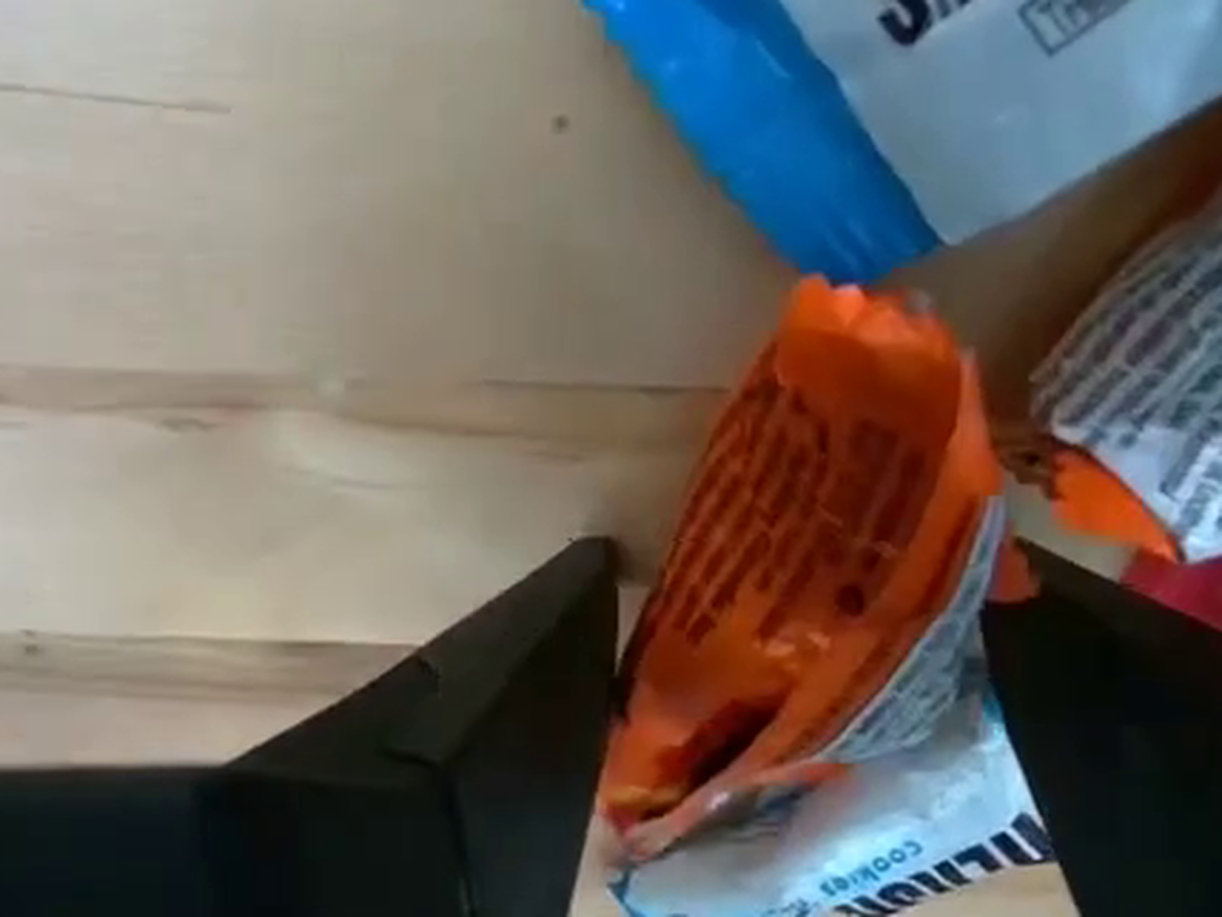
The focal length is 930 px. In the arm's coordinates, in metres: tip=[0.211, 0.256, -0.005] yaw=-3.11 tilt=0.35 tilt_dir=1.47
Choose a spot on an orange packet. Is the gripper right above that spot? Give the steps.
Orange packet: at (816, 545)
Spot straight below the gripper: (819, 573)
Error right in the picture ≈ -0.001 m
Error up in the picture ≈ 0.023 m
Picture right, in the arm's axes = (cos(yaw), sin(yaw)) = (cos(-3.11), sin(-3.11)) = (-1.000, -0.032)
Picture up, in the arm's axes = (-sin(yaw), cos(yaw)) = (0.032, -1.000)
Move = error right × picture right + error up × picture up = -0.001 × (-1.000, -0.032) + 0.023 × (0.032, -1.000) = (0.002, -0.023) m
Target = tip + move = (0.211, 0.256) + (0.002, -0.023) = (0.213, 0.233) m
Length of the move = √(0.002² + (-0.023)²) = 0.023 m
Lined up (within 0.02 m)? 0.023 ≥ 0.02, so no
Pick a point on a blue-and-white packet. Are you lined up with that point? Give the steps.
Blue-and-white packet: at (995, 18)
Spot straight below the gripper: (819, 573)
Error right in the picture ≈ 0.007 m
Error up in the picture ≈ 0.066 m
Picture right, in the arm's axes = (cos(yaw), sin(yaw)) = (cos(-3.11), sin(-3.11)) = (-1.000, -0.032)
Picture up, in the arm's axes = (-sin(yaw), cos(yaw)) = (0.032, -1.000)
Move = error right × picture right + error up × picture up = 0.007 × (-1.000, -0.032) + 0.066 × (0.032, -1.000) = (-0.005, -0.066) m
Target = tip + move = (0.211, 0.256) + (-0.005, -0.066) = (0.206, 0.190) m
Length of the move = √((-0.005)² + (-0.066)²) = 0.066 m
Lined up (within 0.02 m)? 0.066 ≥ 0.02, so no
